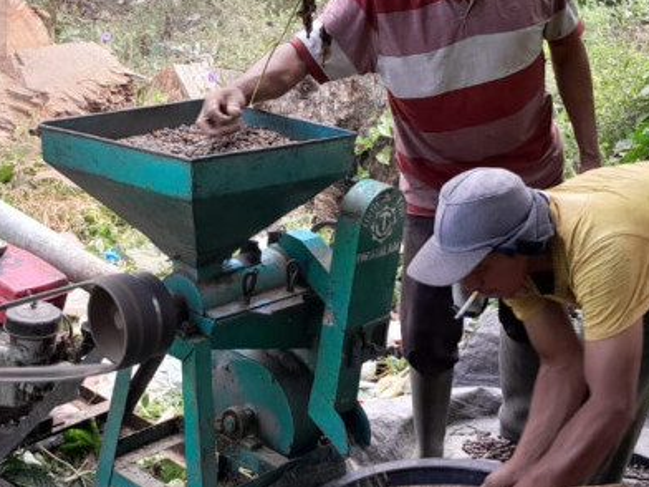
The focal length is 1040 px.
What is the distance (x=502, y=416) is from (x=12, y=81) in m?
4.06

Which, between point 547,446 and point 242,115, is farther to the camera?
point 242,115

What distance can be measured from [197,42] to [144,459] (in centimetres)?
545

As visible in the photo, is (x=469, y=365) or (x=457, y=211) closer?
(x=457, y=211)

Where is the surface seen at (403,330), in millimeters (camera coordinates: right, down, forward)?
(242, 269, 3223)

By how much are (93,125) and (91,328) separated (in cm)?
58

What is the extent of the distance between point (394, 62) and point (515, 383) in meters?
1.16

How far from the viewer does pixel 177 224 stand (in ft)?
8.16

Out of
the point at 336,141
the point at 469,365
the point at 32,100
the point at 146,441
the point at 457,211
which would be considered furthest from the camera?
the point at 32,100

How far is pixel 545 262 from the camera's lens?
2333 mm

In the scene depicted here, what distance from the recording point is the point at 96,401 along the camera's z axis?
3.74m

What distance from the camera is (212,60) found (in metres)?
7.79

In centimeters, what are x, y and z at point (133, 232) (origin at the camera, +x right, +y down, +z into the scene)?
(-106, -6, 568)

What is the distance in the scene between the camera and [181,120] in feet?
9.95

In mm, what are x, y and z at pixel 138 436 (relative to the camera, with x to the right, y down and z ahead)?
(-576, 596, 3195)

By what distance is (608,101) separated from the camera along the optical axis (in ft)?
18.2

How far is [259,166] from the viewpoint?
8.02 ft

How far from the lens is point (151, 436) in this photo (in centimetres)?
324

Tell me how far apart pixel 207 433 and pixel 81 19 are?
260 inches

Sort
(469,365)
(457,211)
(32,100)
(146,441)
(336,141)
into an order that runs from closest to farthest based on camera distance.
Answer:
1. (457,211)
2. (336,141)
3. (146,441)
4. (469,365)
5. (32,100)

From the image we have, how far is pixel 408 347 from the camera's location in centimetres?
319

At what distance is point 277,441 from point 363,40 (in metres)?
1.20

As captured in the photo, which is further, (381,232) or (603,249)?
(381,232)
